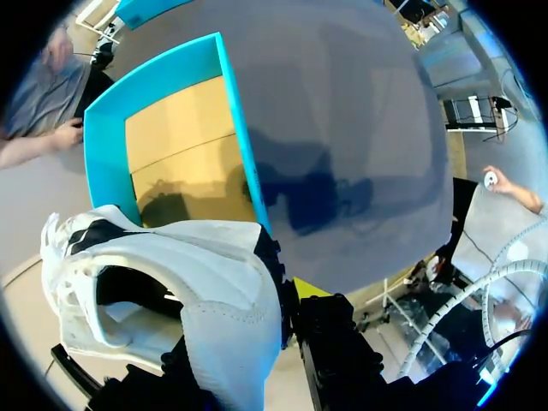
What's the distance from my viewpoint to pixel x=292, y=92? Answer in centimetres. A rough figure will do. Roughly 32 cm.
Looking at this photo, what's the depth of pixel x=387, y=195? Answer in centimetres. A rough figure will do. Around 38 cm.
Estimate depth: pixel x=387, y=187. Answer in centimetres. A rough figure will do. It's about 37 cm away.
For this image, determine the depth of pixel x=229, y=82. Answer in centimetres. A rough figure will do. Roughly 18 cm.
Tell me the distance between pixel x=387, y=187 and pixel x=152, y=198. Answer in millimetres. 547 mm or so.
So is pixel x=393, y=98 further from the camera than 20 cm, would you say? yes
